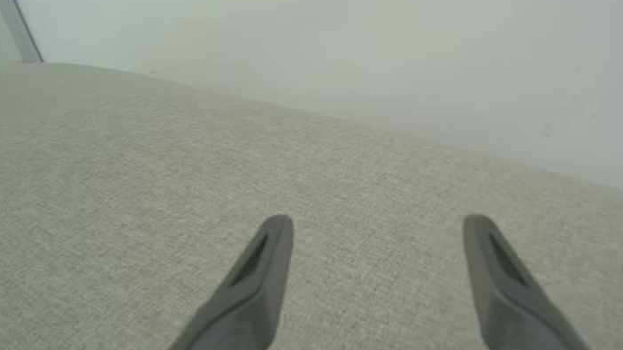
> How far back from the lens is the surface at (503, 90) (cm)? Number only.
42.4
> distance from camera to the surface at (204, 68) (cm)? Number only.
68.3
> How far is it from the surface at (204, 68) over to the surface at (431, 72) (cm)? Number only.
36.3
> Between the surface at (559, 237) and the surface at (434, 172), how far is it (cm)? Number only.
8.3
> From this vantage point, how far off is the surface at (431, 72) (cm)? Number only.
46.4
